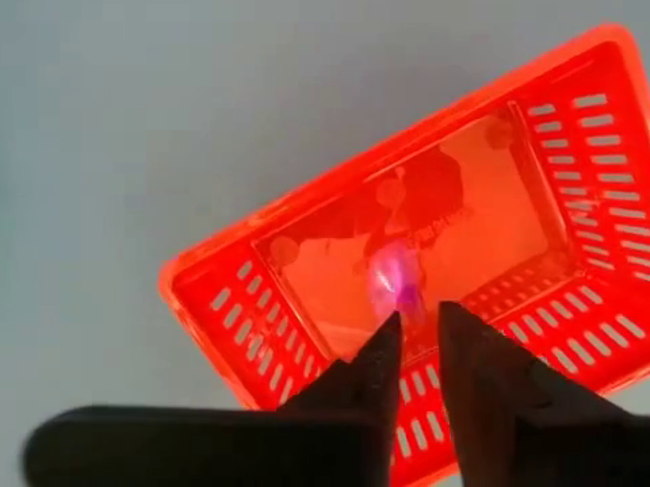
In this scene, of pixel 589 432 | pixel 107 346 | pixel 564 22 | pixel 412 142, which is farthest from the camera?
pixel 107 346

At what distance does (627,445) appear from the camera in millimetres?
36

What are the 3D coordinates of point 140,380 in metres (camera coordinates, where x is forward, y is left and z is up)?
(0.205, 0.083, -0.062)

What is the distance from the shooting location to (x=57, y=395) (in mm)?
207

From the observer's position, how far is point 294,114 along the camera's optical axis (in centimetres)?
17.5

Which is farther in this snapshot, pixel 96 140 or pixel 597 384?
pixel 96 140

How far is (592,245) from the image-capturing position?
0.168 meters

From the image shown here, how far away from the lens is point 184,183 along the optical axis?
18.2 centimetres

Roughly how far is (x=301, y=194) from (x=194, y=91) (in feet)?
0.258

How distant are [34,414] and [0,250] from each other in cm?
7.7

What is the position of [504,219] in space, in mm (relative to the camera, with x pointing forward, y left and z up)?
(183, -78, 10)

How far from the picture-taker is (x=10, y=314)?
196 mm

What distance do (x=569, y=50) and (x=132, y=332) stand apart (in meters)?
0.195

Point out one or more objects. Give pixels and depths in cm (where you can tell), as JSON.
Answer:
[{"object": "blurred pink-purple trinket", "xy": [396, 276]}, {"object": "red tray", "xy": [608, 176], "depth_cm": 13.8}]

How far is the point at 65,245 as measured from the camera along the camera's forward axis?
0.188m

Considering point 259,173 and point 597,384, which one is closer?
point 597,384

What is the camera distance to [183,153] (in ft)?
0.588

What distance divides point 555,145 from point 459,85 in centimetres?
4.5
